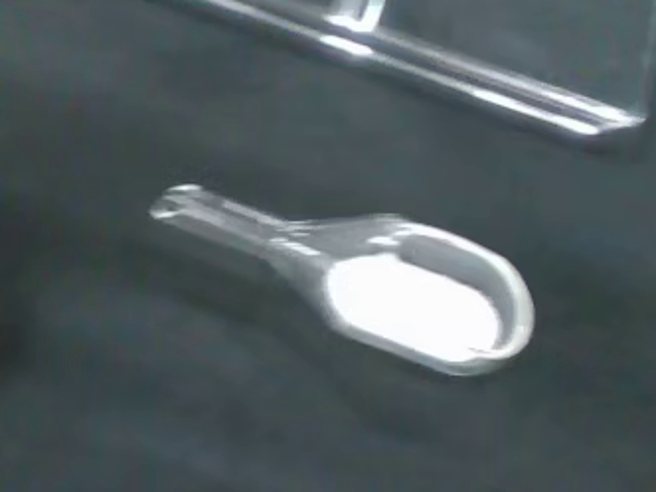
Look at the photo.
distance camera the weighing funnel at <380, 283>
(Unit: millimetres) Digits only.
341
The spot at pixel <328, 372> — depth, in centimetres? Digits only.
32.5
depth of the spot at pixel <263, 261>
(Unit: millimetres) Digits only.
341
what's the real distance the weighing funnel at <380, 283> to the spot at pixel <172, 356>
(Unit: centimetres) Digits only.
6.3
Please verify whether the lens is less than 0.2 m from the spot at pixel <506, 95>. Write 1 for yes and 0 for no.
0
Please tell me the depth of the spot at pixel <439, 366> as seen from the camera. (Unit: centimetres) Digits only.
33.3
